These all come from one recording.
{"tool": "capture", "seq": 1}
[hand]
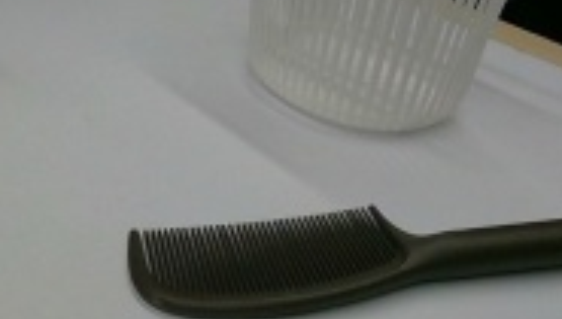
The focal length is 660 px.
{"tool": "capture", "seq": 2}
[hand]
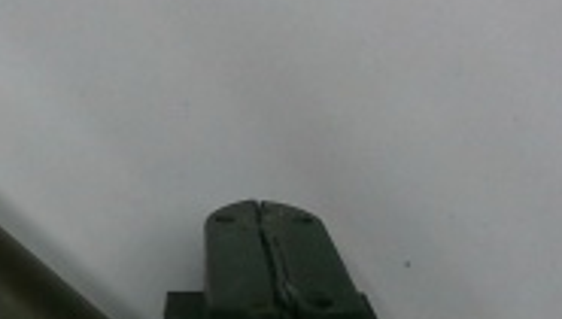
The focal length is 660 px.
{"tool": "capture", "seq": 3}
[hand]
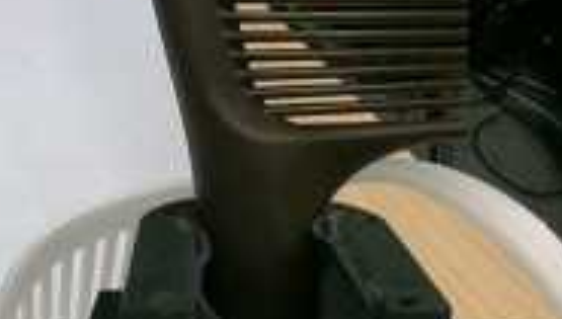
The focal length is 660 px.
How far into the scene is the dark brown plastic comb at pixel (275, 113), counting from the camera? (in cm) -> 9.1 cm.
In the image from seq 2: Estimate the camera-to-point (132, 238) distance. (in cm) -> 10.8 cm.
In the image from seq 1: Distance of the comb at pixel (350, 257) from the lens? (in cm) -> 25.6 cm.
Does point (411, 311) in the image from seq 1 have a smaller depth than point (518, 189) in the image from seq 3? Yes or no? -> Yes.
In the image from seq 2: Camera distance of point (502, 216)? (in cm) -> 13.1 cm.
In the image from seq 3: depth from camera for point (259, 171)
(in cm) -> 8.9 cm.
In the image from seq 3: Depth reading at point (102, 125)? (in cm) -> 31.5 cm.
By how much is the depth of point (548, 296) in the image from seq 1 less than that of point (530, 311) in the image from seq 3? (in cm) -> 8.5 cm.
